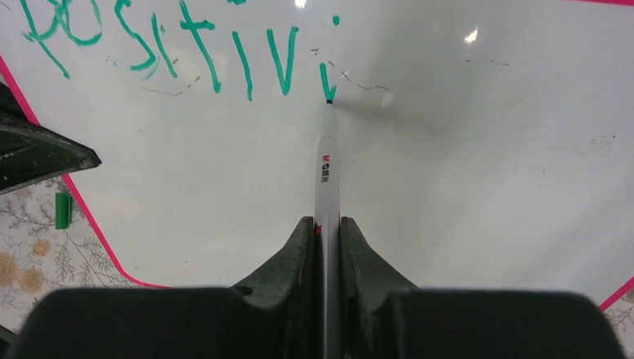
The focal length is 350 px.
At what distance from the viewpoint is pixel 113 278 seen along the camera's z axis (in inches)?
15.86

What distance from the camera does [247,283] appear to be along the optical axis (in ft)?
0.268

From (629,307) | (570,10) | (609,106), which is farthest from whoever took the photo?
(629,307)

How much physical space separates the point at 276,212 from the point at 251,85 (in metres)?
0.098

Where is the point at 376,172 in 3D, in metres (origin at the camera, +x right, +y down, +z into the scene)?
(0.036, -0.004, 0.213)

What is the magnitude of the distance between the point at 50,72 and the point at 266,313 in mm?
232

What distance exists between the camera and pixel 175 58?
0.187 meters

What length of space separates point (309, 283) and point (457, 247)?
17.8 cm

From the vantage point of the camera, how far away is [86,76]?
0.204 meters

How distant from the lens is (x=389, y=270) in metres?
0.090

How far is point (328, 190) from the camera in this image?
144 millimetres

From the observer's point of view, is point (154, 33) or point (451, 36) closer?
point (451, 36)

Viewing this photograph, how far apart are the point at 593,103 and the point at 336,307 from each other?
161 mm

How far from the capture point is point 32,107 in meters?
0.226

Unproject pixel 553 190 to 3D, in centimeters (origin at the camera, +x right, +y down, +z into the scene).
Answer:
(13.8, 0.6, 19.9)

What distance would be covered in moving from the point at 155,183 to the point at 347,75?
0.530ft

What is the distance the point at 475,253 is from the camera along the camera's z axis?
0.243 metres

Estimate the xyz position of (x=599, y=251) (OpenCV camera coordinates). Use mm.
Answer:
(187, 48, 223)

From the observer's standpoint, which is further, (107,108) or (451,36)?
(107,108)

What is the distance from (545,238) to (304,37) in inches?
7.79

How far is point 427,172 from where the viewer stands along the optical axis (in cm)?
20.6

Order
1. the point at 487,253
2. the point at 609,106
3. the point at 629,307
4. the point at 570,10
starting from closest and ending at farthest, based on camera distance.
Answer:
the point at 570,10 → the point at 609,106 → the point at 487,253 → the point at 629,307
